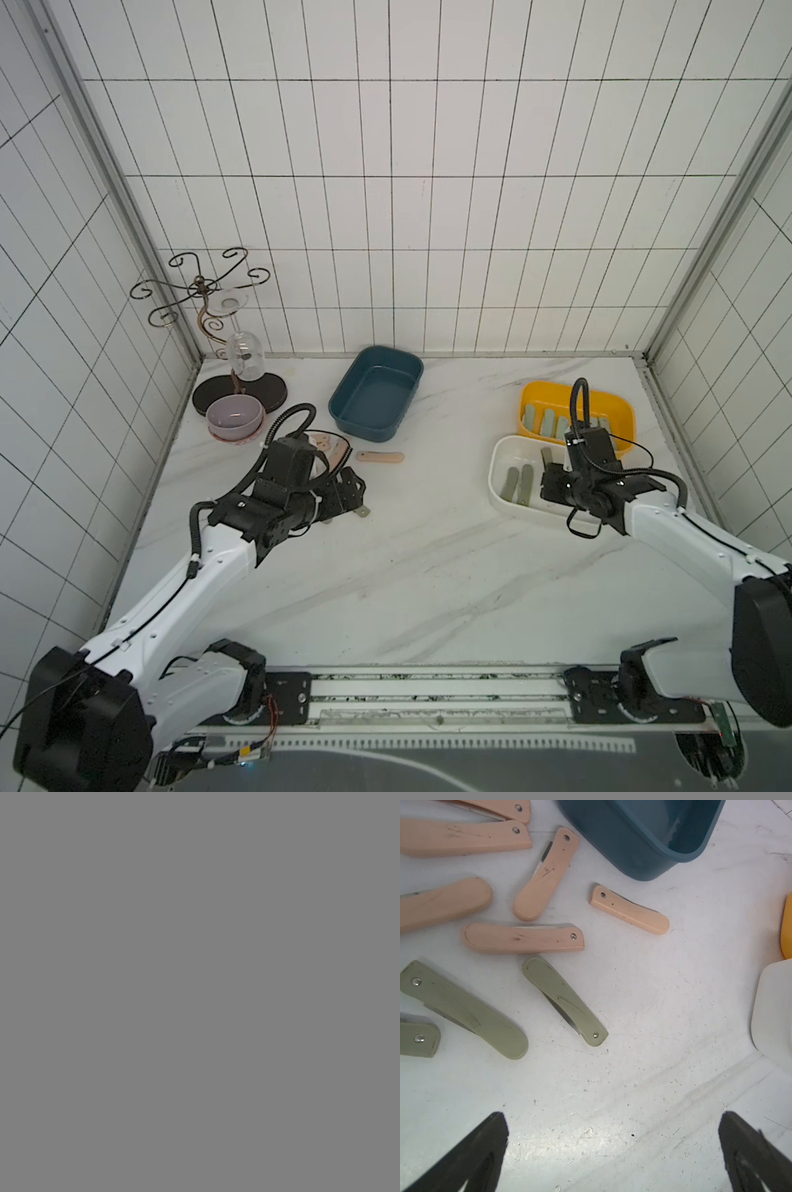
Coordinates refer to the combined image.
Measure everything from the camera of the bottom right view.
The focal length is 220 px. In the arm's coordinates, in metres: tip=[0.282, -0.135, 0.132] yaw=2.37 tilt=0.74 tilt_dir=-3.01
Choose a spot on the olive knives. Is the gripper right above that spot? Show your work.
Olive knives: pixel (463, 1005)
Going straight down, the gripper lands at: (543, 1067)
Offset right in the image: about -0.062 m
Offset up in the image: about 0.050 m
Image right, in the arm's axes = (cos(yaw), sin(yaw)) = (cos(2.37), sin(2.37)) = (-0.717, 0.697)
Image up, in the arm's axes = (-sin(yaw), cos(yaw)) = (-0.697, -0.717)
Move = offset right * image right + offset up * image up = -0.062 * (-0.717, 0.697) + 0.050 * (-0.697, -0.717) = (0.010, -0.079) m
Target = tip + move = (0.282, -0.135) + (0.010, -0.079) = (0.292, -0.214) m
Distance to move = sqrt(0.010^2 + (-0.079)^2) = 0.080 m
Lined up (within 0.02 m)? 0.080 >= 0.02, so no
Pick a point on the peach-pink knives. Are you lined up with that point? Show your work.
Peach-pink knives: pixel (408, 911)
Going straight down, the gripper lands at: (543, 1067)
Offset right in the image: about -0.097 m
Offset up in the image: about 0.110 m
Image right, in the arm's axes = (cos(yaw), sin(yaw)) = (cos(2.37), sin(2.37)) = (-0.717, 0.697)
Image up, in the arm's axes = (-sin(yaw), cos(yaw)) = (-0.697, -0.717)
Move = offset right * image right + offset up * image up = -0.097 * (-0.717, 0.697) + 0.110 * (-0.697, -0.717) = (-0.007, -0.146) m
Target = tip + move = (0.282, -0.135) + (-0.007, -0.146) = (0.275, -0.281) m
Distance to move = sqrt((-0.007)^2 + (-0.146)^2) = 0.146 m
Lined up (within 0.02 m)? 0.146 >= 0.02, so no
